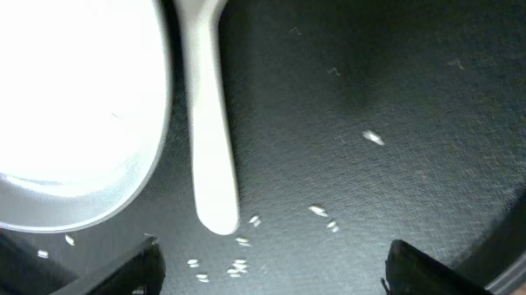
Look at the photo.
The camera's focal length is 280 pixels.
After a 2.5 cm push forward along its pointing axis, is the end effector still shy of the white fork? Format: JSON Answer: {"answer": true}
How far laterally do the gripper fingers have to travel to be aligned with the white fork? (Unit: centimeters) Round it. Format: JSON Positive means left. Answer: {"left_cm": 3}
